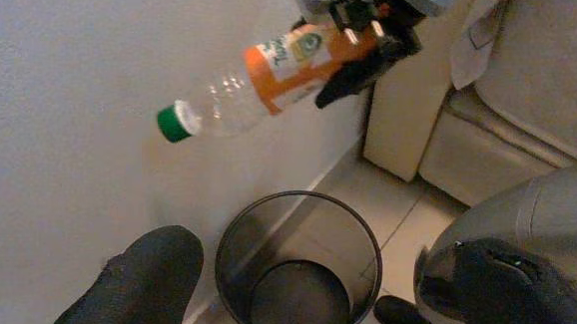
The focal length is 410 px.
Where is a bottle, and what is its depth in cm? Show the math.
Location: (284, 69)
Edge pixels: (247, 49), (283, 109)
Span in pixels = √((283 - 247)² + (109 - 49)²) = 70 px
Actual span ≈ 5.2 cm
Depth = focal length × actual span / span in pixels = 410 × 5.2 / 70 = 30.5 cm
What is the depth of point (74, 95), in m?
0.323
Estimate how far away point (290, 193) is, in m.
0.725
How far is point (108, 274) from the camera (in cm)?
7.3
